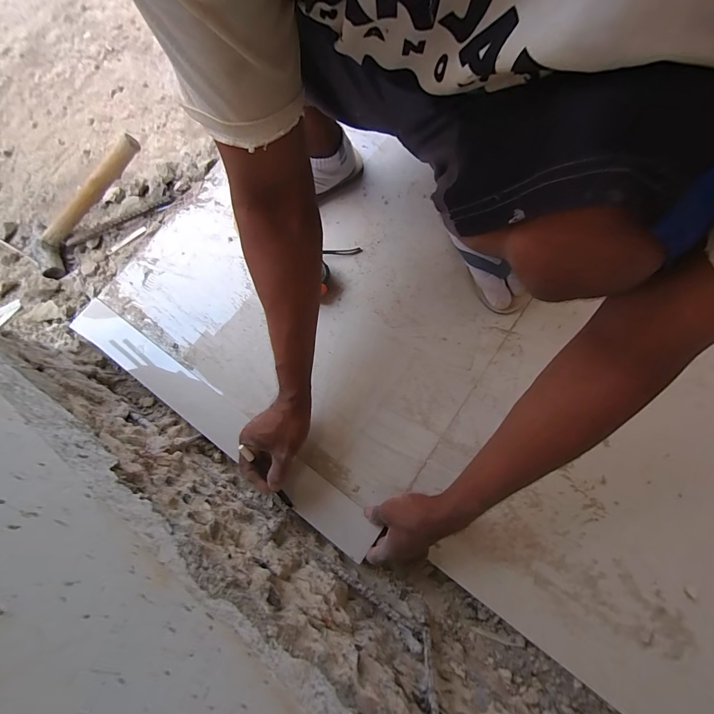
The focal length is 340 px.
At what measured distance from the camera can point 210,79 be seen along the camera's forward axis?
9.12 inches

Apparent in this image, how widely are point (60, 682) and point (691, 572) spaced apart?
2.119 feet

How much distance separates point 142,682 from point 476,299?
548 mm

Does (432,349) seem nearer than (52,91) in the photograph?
Yes

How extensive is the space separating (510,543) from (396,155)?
0.66 meters

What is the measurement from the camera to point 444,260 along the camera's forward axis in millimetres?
578

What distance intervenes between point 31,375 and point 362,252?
462 mm

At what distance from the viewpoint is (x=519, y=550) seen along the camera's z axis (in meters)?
0.45

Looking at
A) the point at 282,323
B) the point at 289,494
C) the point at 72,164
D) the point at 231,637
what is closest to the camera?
the point at 231,637

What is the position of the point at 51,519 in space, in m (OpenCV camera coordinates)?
(-0.186, 0.099, 0.208)

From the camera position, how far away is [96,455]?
11.92 inches

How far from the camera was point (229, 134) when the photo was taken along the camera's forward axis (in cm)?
26.4

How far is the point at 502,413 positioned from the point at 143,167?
2.886 ft

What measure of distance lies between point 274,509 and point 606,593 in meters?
0.44

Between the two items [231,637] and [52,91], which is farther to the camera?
[52,91]

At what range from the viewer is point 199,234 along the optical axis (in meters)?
0.61

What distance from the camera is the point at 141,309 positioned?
1.902 feet

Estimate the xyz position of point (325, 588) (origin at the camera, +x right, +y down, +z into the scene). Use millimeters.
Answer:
(-35, 256, 379)

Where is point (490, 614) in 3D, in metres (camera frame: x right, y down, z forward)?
(0.183, 0.351, 0.467)

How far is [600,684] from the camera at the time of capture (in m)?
0.41

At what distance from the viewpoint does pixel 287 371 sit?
1.361 ft

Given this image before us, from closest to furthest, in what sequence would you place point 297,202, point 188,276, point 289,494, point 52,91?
point 297,202, point 289,494, point 188,276, point 52,91

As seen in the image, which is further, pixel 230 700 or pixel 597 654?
pixel 597 654
